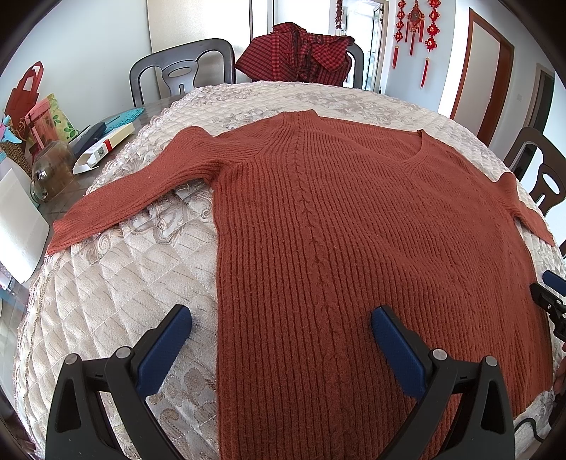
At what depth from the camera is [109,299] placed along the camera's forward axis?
0.114 meters

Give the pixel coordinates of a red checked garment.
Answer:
(301,53)

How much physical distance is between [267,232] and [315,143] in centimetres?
13.7

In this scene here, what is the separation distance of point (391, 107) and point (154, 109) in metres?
0.582

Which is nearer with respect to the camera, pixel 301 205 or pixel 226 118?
pixel 301 205

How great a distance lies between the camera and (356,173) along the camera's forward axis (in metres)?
0.181

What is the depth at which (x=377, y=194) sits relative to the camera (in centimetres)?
16.3

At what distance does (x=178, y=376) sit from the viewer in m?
0.090

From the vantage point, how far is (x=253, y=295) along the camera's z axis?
0.111 meters

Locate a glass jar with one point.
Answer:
[49, 173]

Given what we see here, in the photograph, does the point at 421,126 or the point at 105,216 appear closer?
the point at 105,216

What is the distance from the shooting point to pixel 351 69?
0.619m

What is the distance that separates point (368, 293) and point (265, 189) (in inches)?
4.05

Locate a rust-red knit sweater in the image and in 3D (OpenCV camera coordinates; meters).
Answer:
[353, 226], at (0.050, -0.011, 0.140)

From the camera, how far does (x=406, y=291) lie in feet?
0.358

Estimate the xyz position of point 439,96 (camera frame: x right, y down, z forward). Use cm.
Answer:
(166.2, -153.5, 139.7)

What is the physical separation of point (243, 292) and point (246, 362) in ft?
0.121

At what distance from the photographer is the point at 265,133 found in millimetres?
229

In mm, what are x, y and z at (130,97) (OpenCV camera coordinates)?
(-580, -569, 555)
